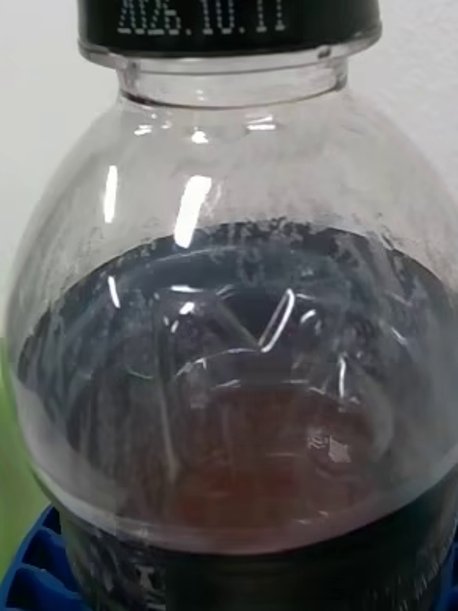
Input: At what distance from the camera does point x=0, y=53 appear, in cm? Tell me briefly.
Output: The range from the camera to point x=0, y=53 is 27.0 centimetres.
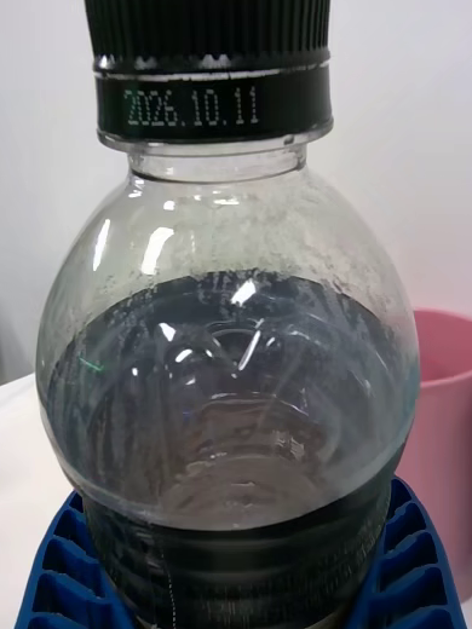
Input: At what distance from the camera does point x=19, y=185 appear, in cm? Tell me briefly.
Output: The range from the camera to point x=19, y=185 is 106.8 centimetres.
